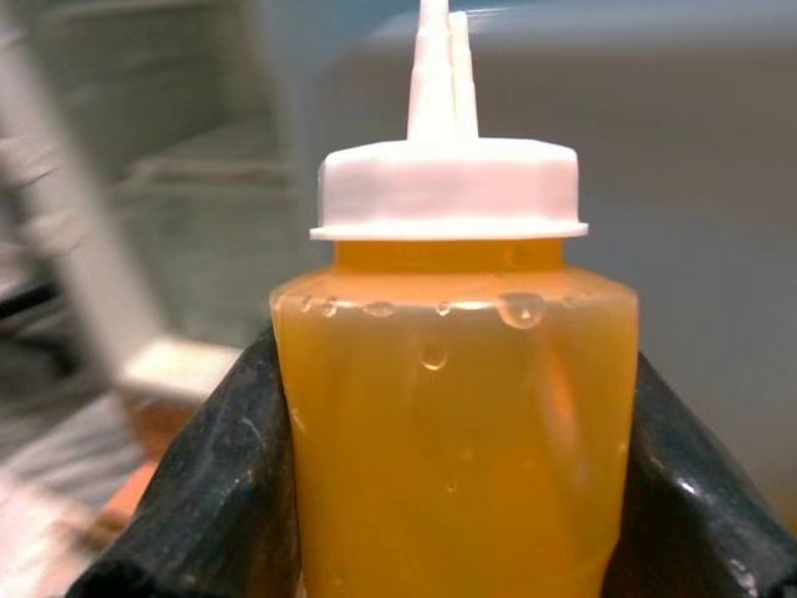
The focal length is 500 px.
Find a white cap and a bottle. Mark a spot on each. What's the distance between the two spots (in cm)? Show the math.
White cap: at (450, 183), depth ~ 6.0 cm
Bottle: at (457, 364), depth ~ 5.7 cm
Offset in the image plane ~ 2.1 cm
Depth offset = 6.0 - 5.7 = 0.3 cm
Straight-line distance = sqrt(offset in the image plane**2 + depth offset**2) = sqrt(2.1**2 + 0.3**2) = 2.1 cm
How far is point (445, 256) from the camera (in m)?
0.06
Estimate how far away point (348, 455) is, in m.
0.06
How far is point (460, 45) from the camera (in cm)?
6.6
